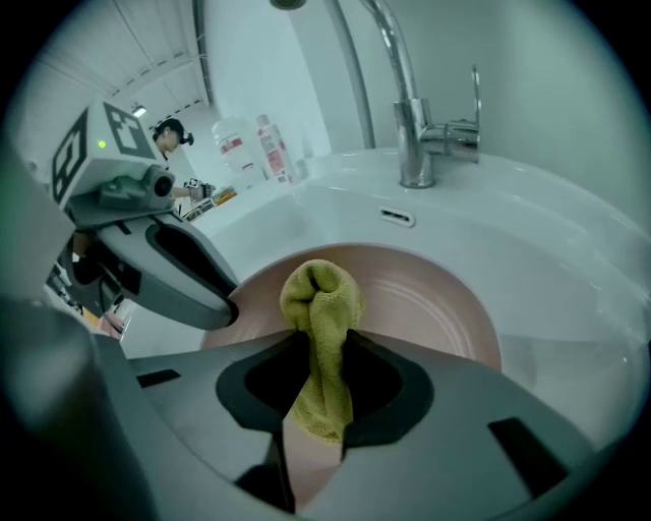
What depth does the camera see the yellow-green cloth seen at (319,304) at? about 86 millimeters
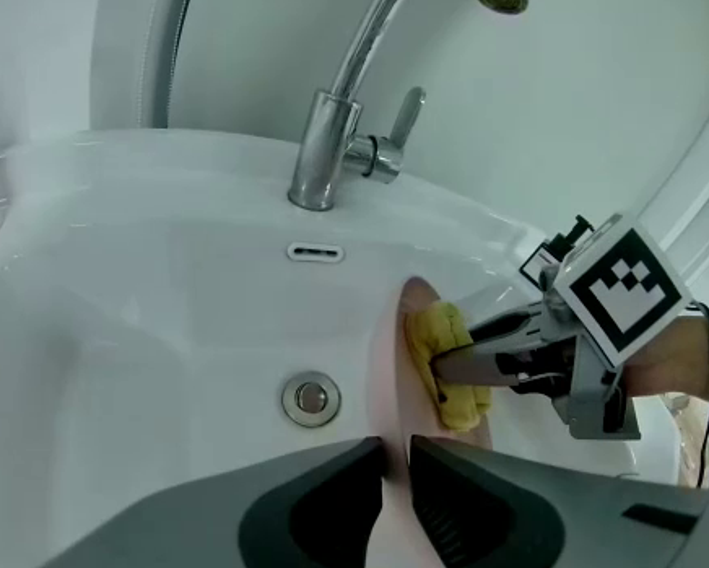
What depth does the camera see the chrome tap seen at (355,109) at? about 194 millimeters
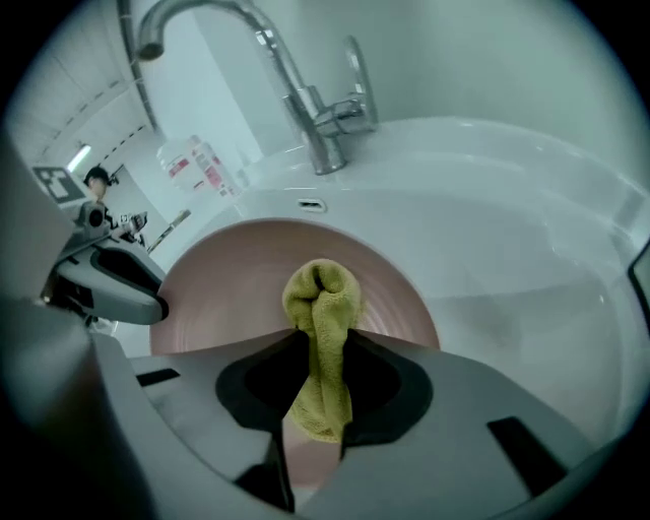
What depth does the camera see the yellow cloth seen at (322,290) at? about 92 millimeters
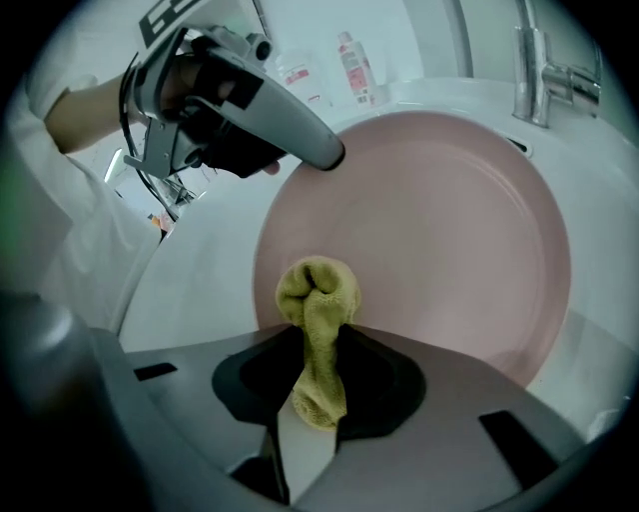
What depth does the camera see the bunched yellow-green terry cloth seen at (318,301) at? about 89 millimeters
